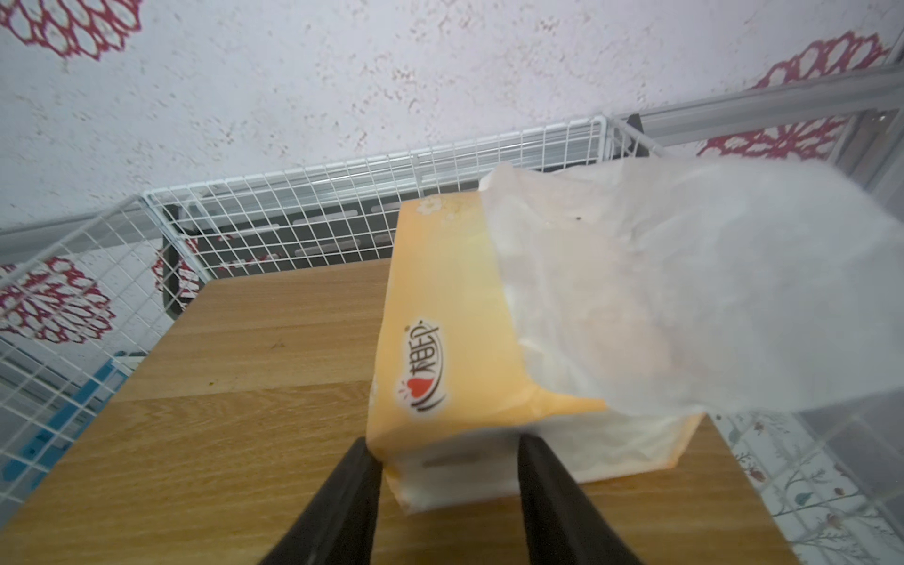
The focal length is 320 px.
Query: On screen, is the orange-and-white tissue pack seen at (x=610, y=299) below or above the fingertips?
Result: above
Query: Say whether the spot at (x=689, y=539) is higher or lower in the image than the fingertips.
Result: lower
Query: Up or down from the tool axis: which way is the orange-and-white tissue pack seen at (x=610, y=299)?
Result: up
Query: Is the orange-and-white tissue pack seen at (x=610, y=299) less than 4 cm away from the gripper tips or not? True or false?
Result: false
